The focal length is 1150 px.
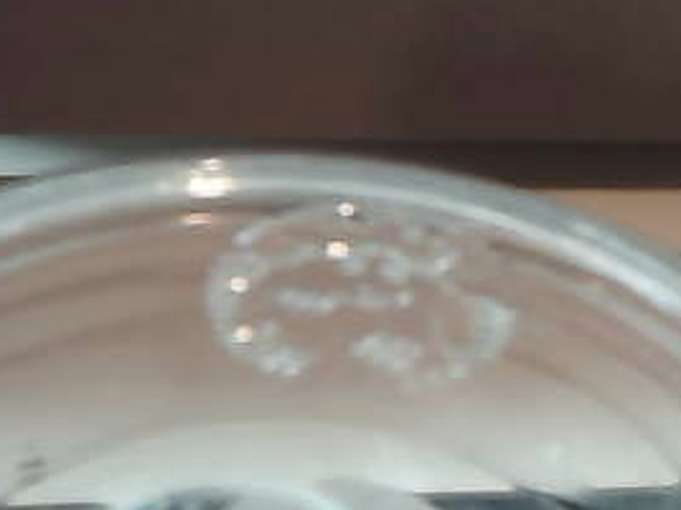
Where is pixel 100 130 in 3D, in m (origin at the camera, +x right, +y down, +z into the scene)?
(-0.068, -0.035, 0.335)

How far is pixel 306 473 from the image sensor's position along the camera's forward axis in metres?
0.260

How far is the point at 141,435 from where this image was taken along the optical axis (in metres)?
0.266

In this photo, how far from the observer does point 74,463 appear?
0.257m

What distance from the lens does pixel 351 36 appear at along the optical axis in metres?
0.319

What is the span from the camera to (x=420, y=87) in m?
0.330

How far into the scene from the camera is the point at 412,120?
0.337 m

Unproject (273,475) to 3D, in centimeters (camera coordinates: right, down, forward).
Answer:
(-1.5, 5.0, 25.8)

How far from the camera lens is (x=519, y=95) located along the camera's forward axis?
333 mm

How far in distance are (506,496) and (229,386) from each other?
0.072m

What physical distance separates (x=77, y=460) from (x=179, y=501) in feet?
0.088

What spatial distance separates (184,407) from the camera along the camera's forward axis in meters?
0.274

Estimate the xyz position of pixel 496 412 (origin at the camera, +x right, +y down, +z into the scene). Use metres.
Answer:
(0.038, 0.038, 0.276)

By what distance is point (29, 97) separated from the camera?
1.071 ft
